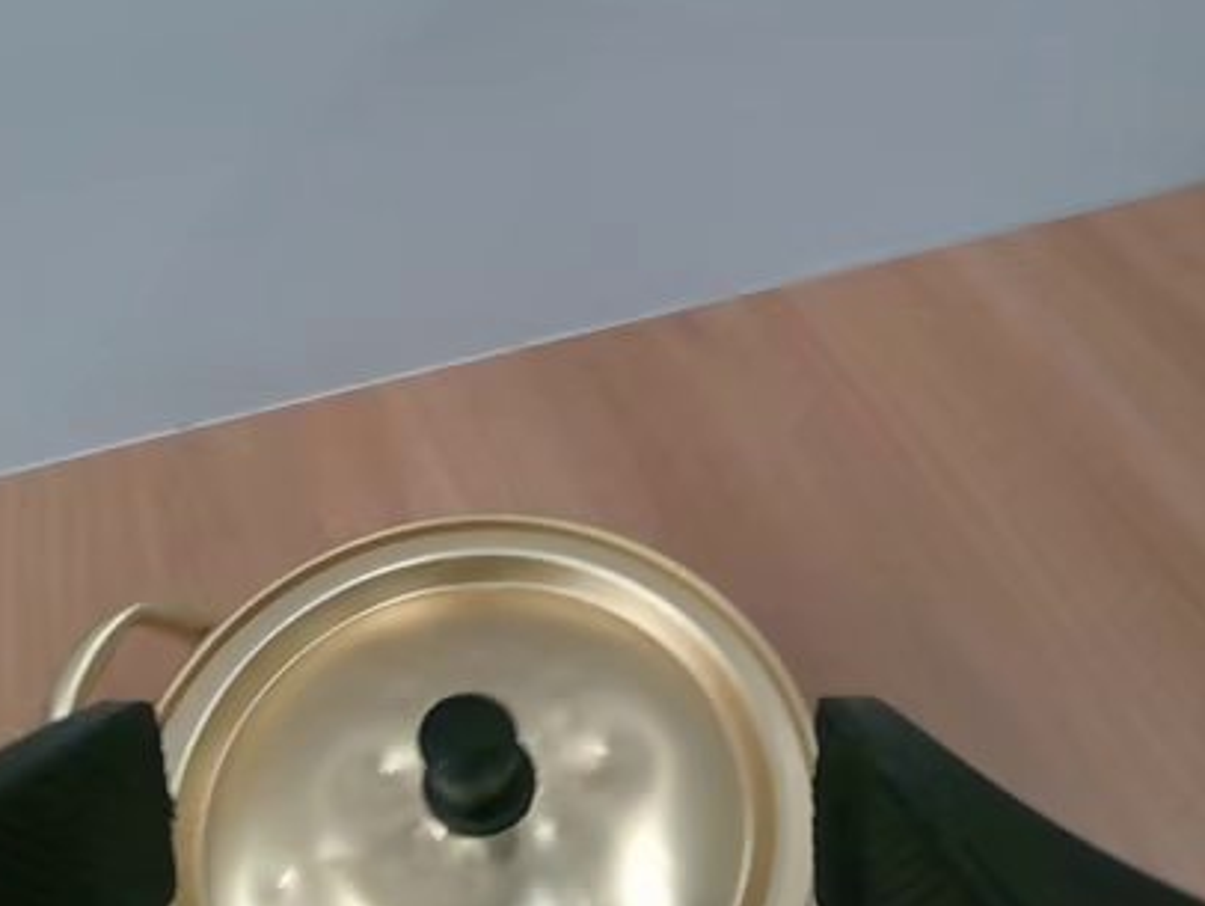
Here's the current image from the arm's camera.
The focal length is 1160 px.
(1) How wide is the short black knob from the gripper's point of view? Answer in a sentence.
Solution: My estimate is 23mm.
(2) What does the short black knob measure lengthwise? Answer in a sentence.
Solution: That's around 34mm.
(3) Depth estimate for the short black knob, please. Tell me briefly.
Solution: 261mm or so.
